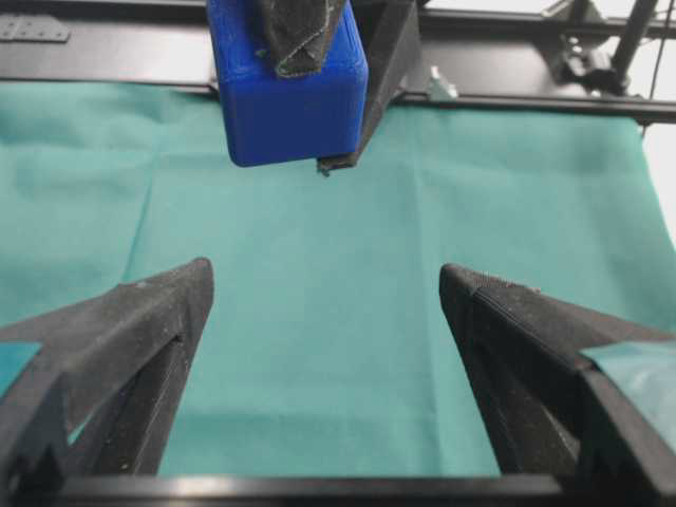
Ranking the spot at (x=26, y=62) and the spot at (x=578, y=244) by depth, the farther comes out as the spot at (x=26, y=62).
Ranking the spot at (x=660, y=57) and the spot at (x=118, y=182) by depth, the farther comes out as the spot at (x=660, y=57).
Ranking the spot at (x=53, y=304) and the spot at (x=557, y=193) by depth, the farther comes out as the spot at (x=557, y=193).
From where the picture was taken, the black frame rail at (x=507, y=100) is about 68.5 centimeters away.
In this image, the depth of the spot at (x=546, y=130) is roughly 67.3 centimeters.
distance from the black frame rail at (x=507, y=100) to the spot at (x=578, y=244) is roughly 18.5 centimeters
